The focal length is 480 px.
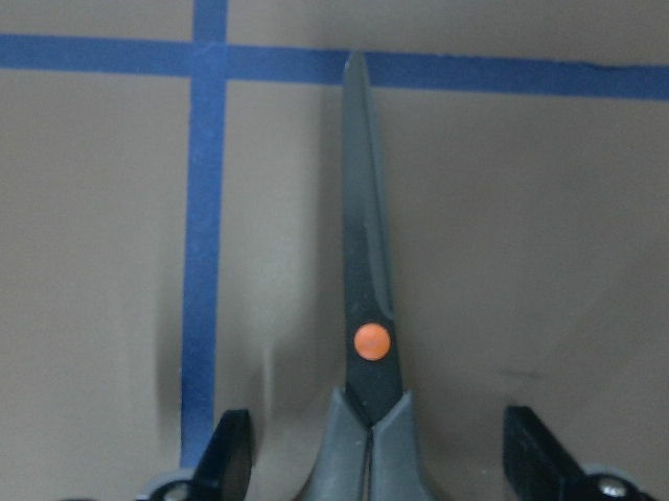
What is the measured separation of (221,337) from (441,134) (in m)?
0.090

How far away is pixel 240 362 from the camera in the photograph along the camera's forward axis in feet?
0.486

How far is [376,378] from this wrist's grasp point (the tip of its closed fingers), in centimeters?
3.0

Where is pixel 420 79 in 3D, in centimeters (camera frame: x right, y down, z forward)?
(2.4, -4.9, 14.0)

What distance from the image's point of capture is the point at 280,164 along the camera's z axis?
0.143m

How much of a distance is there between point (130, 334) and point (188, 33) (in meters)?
0.092

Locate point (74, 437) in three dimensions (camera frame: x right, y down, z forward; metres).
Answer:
(-0.083, 0.059, 0.152)

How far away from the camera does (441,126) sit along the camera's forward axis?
0.141m

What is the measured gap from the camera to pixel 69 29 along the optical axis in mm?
142

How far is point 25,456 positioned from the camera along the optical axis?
153 mm

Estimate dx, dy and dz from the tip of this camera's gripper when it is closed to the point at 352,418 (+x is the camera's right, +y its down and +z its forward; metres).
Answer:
(-0.008, -0.010, -0.022)

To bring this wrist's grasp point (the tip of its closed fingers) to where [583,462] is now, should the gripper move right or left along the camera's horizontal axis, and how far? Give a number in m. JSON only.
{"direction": "right", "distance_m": 0.063}

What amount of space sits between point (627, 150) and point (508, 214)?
1.53 inches

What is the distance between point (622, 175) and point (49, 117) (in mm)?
170

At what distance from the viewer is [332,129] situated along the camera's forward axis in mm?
142

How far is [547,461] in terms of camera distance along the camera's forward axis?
0.118m

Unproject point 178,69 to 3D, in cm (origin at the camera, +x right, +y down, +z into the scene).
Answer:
(-4.7, -5.3, 14.2)

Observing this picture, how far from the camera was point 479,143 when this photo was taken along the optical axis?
0.141 m

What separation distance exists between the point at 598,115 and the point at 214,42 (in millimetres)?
114

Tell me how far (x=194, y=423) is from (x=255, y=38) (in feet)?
0.387

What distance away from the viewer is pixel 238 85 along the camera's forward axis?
14.2 centimetres
